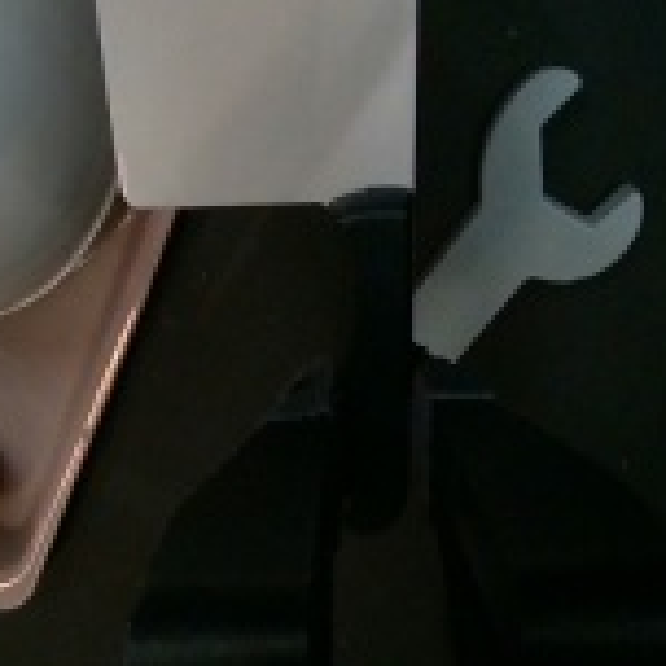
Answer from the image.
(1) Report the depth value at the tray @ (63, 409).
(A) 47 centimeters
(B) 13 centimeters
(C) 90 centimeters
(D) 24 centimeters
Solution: D
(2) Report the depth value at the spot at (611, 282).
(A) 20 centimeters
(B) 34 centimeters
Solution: A
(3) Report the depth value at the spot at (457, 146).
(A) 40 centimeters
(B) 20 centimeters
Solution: B
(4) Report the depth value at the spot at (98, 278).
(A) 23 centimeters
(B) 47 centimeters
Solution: A
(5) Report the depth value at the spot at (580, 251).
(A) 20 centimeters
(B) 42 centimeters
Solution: A
